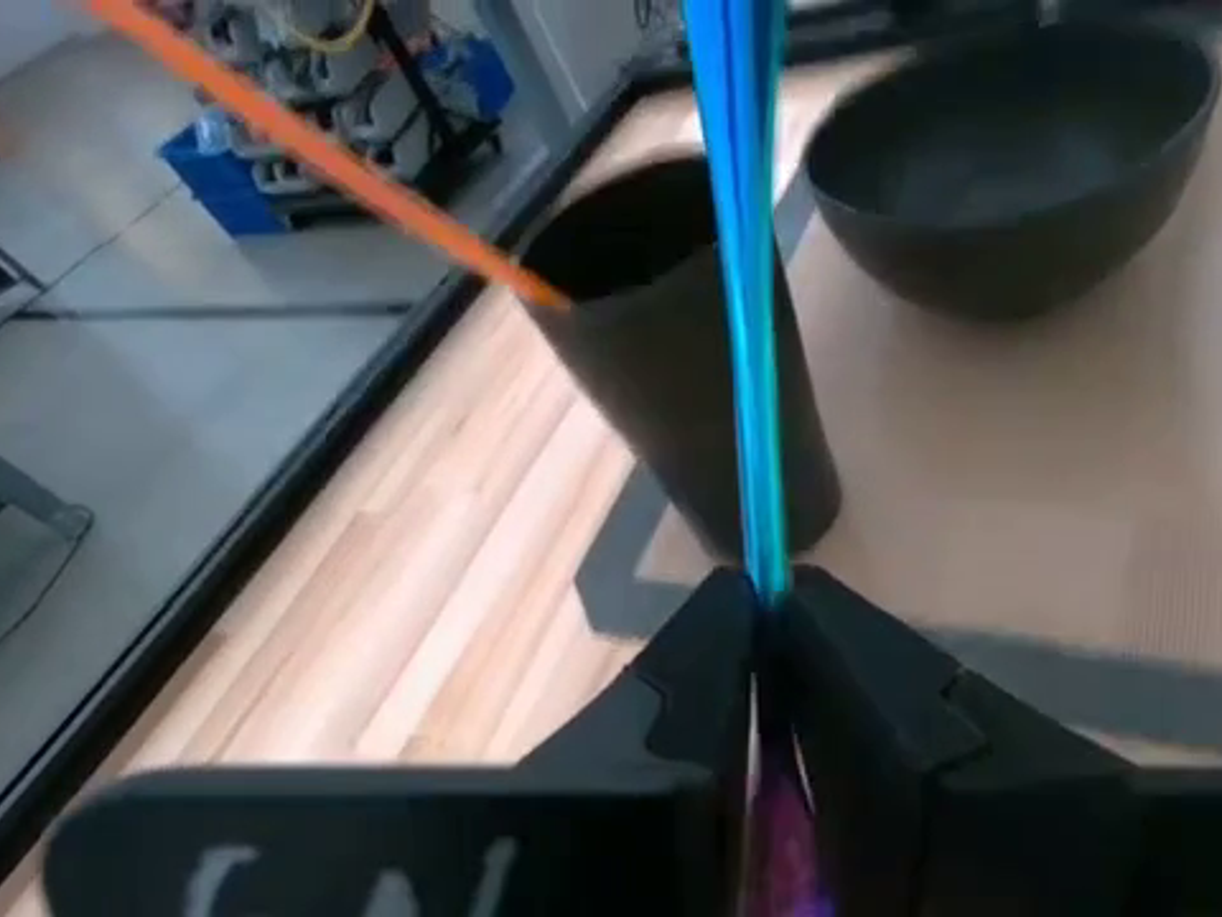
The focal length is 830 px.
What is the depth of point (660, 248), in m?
0.273
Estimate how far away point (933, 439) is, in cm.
31.9
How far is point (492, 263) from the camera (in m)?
0.215
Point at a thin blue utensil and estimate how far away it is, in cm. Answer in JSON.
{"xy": [739, 115], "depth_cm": 8.9}
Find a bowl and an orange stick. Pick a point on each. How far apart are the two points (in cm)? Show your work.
Bowl: pixel (1001, 164), depth ≈ 38.9 cm
Orange stick: pixel (276, 123), depth ≈ 17.4 cm
Difference in the image plane ≈ 24.4 cm
Depth difference = 38.9 - 17.4 = 21.5 cm
Total distance = sqrt(difference in the image plane^2 + depth difference^2) = sqrt(24.4^2 + 21.5^2) = 32.5 cm
